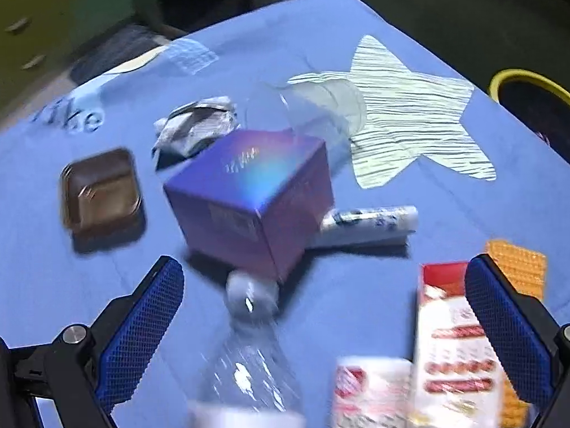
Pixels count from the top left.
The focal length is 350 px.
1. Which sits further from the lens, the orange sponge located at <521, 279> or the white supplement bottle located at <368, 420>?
I'd go with the orange sponge.
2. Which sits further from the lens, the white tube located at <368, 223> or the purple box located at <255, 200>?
I'd go with the white tube.
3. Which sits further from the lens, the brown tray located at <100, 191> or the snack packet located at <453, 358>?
I'd go with the brown tray.
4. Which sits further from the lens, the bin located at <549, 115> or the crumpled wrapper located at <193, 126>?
I'd go with the bin.
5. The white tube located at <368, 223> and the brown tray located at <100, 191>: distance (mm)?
Close to 227 millimeters.
